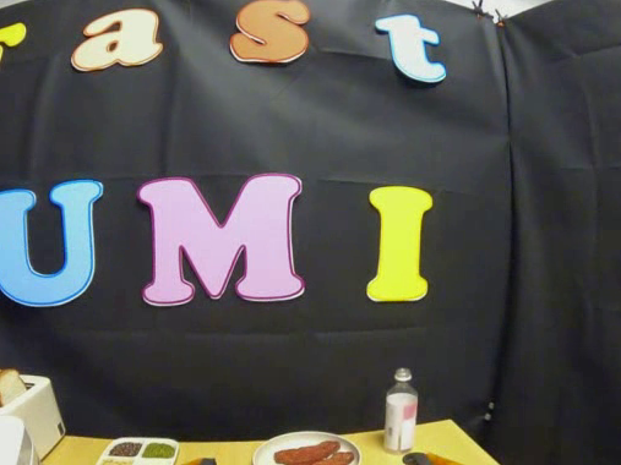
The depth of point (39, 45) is 0.725 metres.
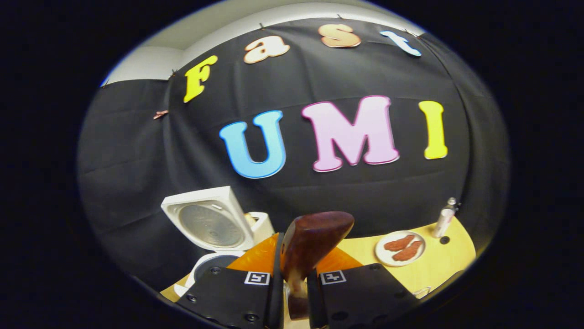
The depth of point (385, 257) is 0.329 metres.
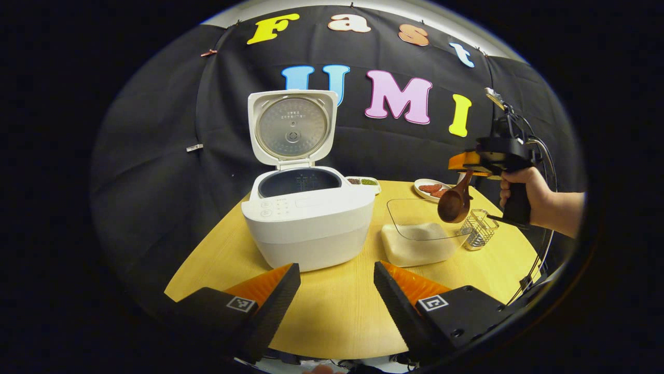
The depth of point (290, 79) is 0.607 metres.
